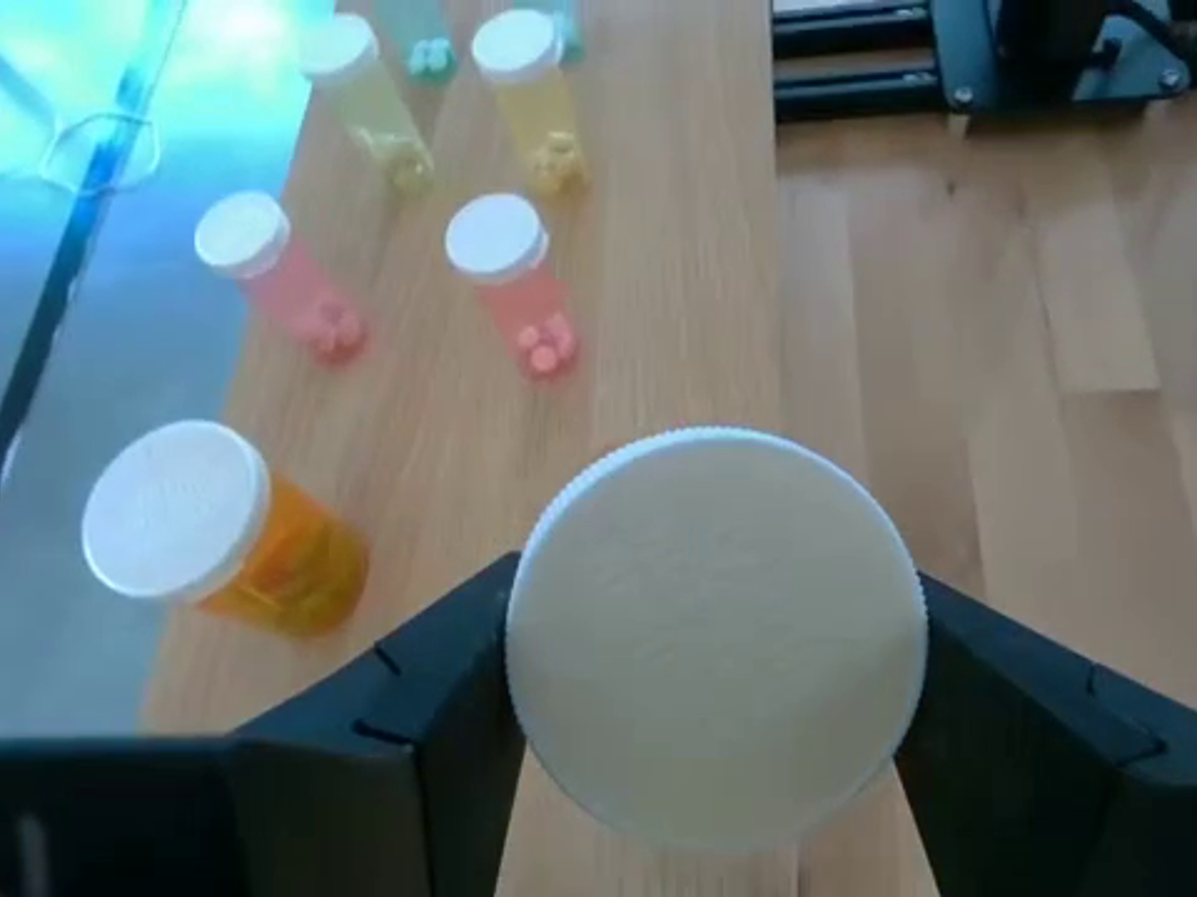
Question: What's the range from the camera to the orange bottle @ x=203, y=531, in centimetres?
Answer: Approximately 19.7cm

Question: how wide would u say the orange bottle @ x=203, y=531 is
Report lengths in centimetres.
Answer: Approximately 4.3cm

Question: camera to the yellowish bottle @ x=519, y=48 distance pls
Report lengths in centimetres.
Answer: Approximately 24.8cm

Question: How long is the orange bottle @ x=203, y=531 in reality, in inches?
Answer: Approximately 3.0in

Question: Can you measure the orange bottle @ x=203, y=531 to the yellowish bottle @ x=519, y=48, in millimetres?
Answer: Approximately 168mm

